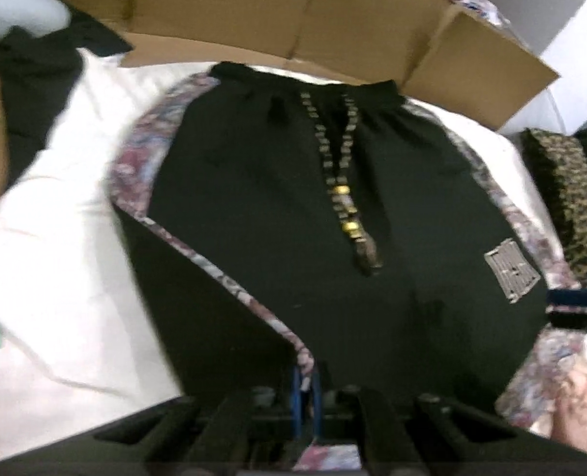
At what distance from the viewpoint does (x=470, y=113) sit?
0.597 metres

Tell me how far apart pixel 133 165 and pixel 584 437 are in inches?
25.43

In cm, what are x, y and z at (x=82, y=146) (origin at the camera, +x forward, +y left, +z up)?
(33.4, 22.8, 10.7)

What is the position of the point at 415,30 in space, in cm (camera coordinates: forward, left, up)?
(51.4, -20.1, 36.3)

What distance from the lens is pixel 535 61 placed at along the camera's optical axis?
443 millimetres

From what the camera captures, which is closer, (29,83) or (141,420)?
(141,420)

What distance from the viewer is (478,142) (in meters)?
0.544

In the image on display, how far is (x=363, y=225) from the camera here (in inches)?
14.55

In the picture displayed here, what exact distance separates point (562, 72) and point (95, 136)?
0.758 m

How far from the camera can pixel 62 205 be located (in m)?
0.296

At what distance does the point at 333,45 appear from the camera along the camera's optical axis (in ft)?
1.836

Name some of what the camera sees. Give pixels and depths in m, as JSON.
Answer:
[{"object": "flattened cardboard box", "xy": [286, 10], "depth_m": 0.513}, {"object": "beaded drawstring", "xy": [342, 189], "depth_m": 0.388}, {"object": "white sheet", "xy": [64, 262], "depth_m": 0.273}]

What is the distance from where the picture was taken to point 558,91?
51.1 cm

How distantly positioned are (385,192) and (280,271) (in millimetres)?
160

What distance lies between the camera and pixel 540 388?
0.324 m

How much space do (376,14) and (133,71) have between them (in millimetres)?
387

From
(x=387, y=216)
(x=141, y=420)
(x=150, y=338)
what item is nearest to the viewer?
(x=141, y=420)

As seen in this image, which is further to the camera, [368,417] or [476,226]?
[476,226]
